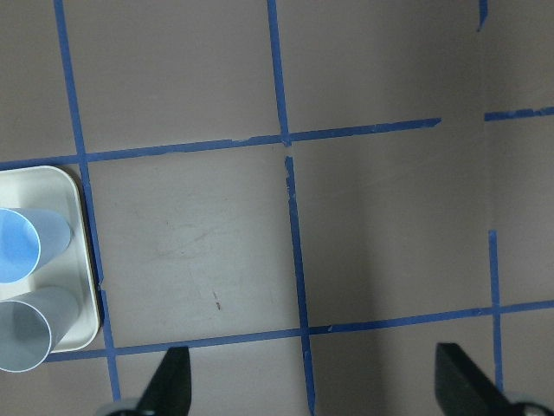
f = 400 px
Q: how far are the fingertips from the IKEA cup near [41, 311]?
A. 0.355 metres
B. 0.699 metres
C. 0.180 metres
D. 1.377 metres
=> A.
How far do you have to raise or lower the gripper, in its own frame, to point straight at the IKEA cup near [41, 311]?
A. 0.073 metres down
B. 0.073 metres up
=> A.
